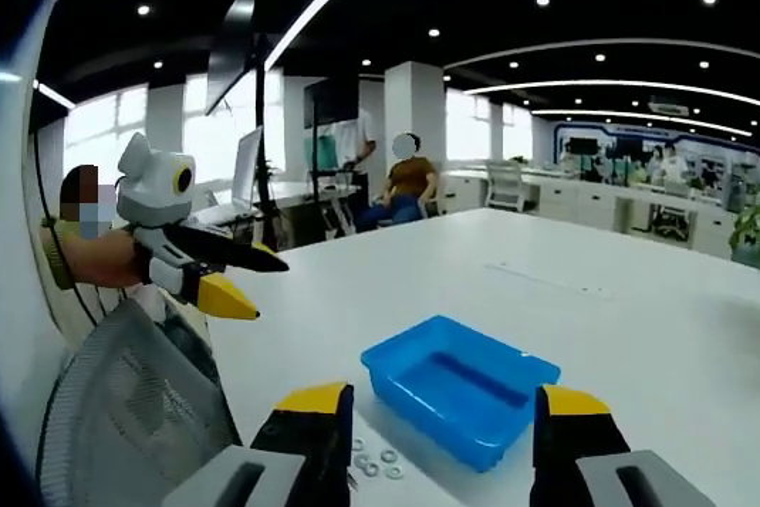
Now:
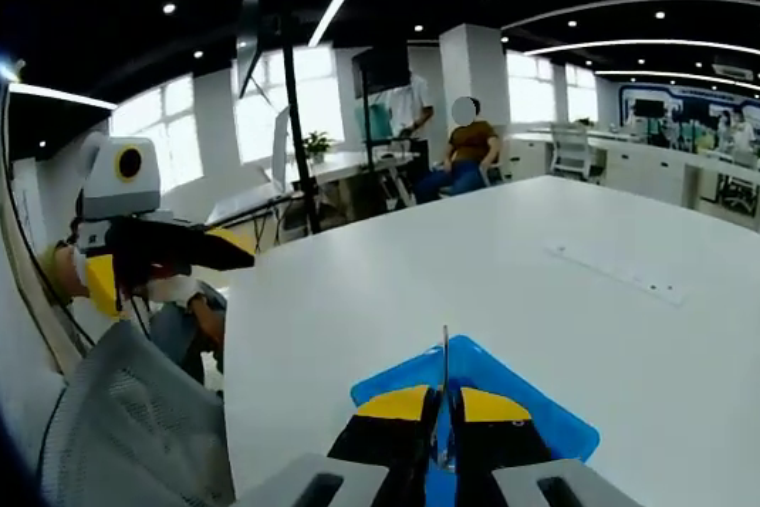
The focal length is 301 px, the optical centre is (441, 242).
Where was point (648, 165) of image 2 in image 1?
[580, 199]
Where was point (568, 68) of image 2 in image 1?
[506, 108]
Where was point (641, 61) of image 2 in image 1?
[578, 101]
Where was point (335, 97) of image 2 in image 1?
[280, 125]
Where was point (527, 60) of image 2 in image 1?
[467, 99]
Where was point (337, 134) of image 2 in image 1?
[279, 163]
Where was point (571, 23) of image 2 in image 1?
[513, 64]
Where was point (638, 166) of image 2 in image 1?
[570, 200]
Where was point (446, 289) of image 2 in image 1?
[410, 295]
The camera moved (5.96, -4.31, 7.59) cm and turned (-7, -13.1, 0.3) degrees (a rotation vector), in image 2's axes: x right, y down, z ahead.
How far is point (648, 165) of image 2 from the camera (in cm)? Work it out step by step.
In image 1: (580, 199)
Lens distortion: too large to triangulate
Depth by eye: about 198.3 cm
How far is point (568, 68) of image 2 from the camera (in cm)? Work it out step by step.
In image 1: (506, 108)
Lens distortion: too large to triangulate
Depth by eye: about 501.4 cm
